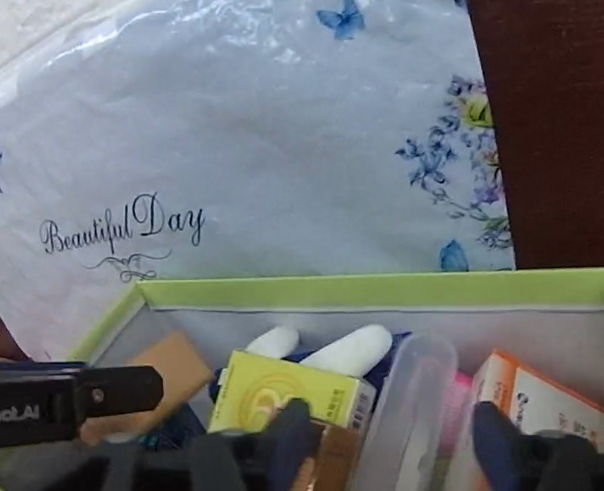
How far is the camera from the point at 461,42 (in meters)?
0.180

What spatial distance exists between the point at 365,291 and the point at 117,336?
0.160m

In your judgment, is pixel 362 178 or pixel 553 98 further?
pixel 362 178

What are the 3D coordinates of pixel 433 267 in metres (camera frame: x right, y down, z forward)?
(0.060, 0.010, 0.231)

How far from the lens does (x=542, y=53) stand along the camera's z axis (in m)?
0.168

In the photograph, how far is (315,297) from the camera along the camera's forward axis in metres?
0.252

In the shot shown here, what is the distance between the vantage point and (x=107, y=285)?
349mm

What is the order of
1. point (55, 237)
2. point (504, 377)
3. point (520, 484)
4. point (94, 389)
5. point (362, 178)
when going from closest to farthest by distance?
point (520, 484)
point (94, 389)
point (504, 377)
point (362, 178)
point (55, 237)

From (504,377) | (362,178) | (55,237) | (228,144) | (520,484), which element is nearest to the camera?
(520,484)

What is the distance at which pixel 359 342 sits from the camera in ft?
0.737

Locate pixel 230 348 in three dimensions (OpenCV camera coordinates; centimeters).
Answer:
(-4.4, 6.1, 30.4)

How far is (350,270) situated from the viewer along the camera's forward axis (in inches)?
9.93

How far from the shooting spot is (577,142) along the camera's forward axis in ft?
0.581

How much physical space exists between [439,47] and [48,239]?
0.305m

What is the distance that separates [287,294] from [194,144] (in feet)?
0.294

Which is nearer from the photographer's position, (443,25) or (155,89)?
(443,25)

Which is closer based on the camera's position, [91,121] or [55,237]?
[91,121]

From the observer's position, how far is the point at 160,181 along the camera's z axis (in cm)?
27.8

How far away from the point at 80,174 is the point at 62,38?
0.088 m

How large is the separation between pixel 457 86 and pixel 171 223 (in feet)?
0.572

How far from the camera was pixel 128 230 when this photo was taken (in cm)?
31.0

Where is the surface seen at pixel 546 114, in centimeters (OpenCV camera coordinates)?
(9.2, -5.2, 17.8)
